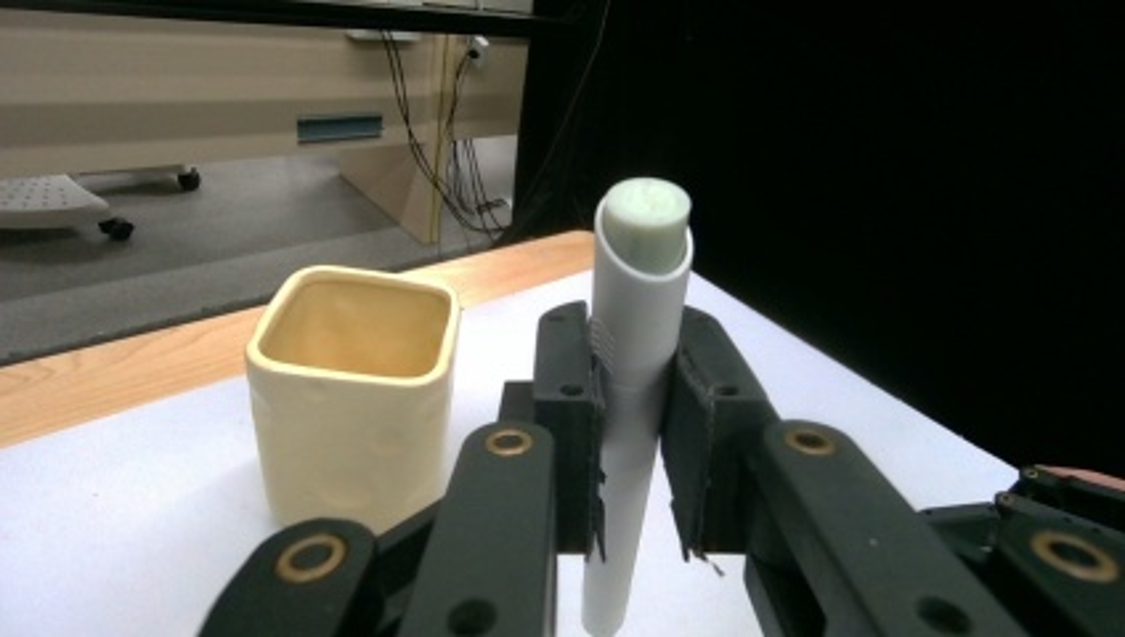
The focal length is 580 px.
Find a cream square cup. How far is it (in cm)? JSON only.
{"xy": [354, 341], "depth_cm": 30.2}
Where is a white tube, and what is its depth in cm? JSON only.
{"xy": [643, 234], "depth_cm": 7.8}
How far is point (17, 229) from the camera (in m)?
1.438
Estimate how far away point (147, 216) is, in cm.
161.0
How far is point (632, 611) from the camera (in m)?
0.285
